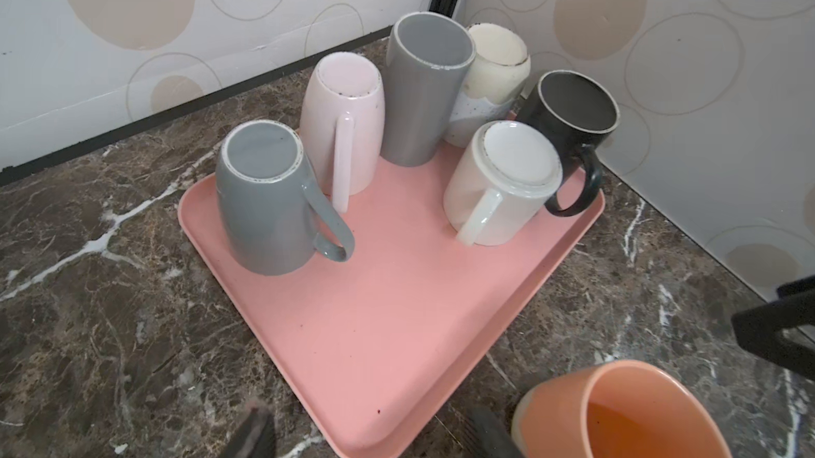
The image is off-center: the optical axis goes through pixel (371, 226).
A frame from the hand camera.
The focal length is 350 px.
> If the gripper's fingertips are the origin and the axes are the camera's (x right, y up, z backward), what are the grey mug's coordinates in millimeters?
(-68, 69, -133)
